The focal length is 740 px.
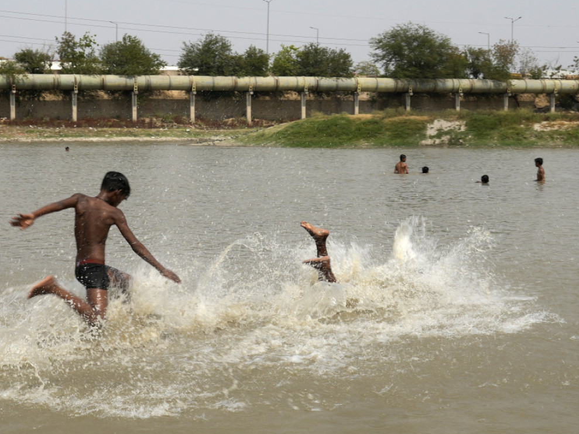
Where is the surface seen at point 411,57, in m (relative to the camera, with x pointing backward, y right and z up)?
(-59.90, 9.96, 12.98)

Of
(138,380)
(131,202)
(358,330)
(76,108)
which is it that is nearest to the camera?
(138,380)

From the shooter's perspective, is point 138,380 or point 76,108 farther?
point 76,108

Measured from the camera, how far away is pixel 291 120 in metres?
59.0

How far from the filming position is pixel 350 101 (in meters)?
60.7

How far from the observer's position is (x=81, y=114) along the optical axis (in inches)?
2139

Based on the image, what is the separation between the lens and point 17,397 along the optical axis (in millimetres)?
5411

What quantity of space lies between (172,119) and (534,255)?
46699mm

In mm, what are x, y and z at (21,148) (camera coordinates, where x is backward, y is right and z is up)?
(-36800, -13366, 3407)

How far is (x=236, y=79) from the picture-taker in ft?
183

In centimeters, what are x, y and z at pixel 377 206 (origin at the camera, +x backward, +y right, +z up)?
(-1617, 194, 24)

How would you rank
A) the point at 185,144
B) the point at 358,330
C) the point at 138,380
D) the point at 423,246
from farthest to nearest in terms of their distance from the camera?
the point at 185,144 > the point at 423,246 > the point at 358,330 > the point at 138,380

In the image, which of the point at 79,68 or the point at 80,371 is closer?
the point at 80,371

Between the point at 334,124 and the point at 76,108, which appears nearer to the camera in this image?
the point at 334,124

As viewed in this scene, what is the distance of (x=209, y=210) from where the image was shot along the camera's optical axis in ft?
50.1

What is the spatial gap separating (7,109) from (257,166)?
31.7 m

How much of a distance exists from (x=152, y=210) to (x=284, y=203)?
302cm

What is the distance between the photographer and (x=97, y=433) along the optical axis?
15.8ft

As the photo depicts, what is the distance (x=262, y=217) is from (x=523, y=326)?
25.7ft

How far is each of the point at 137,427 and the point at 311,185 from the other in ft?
52.4

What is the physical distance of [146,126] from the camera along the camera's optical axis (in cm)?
5242

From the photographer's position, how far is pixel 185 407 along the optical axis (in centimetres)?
522

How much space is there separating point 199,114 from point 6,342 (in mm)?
52054
